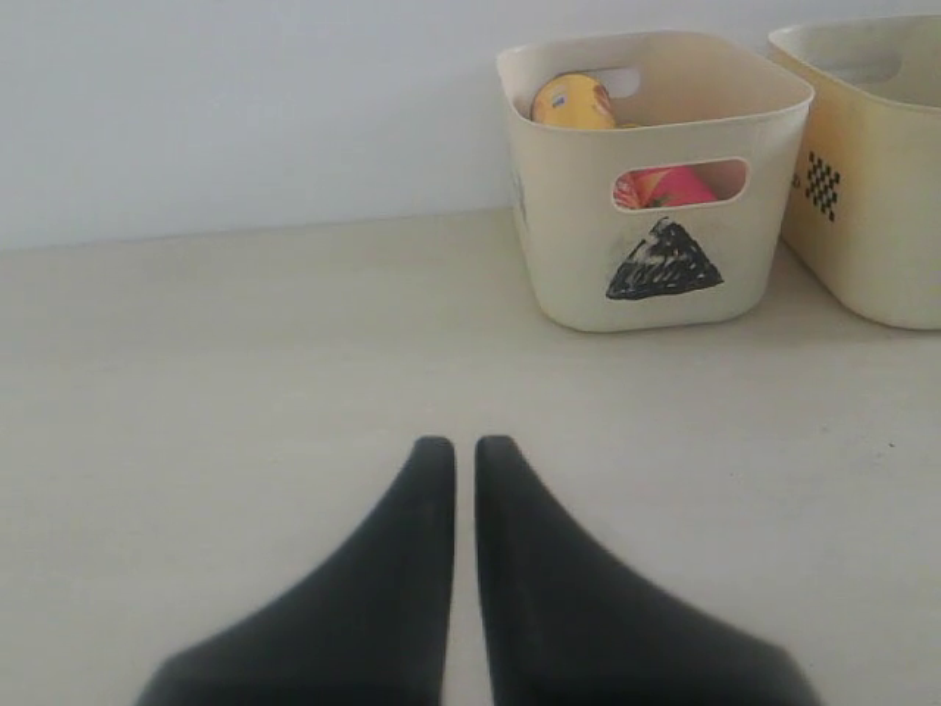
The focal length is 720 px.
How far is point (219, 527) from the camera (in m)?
0.370
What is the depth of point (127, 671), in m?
0.306
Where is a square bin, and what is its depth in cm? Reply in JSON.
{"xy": [684, 88], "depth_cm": 60.0}
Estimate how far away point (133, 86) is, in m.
0.614
